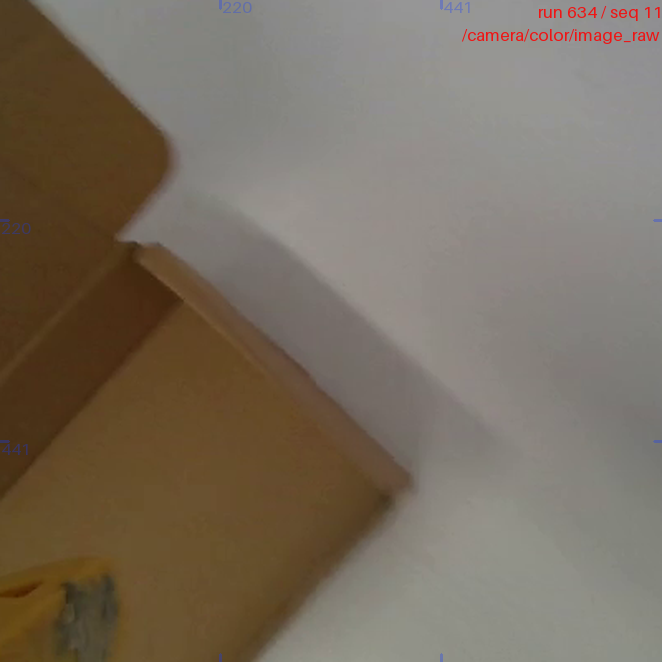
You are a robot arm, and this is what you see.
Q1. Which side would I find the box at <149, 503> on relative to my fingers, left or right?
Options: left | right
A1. left

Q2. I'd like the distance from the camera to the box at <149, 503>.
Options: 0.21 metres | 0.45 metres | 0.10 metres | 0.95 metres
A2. 0.21 metres

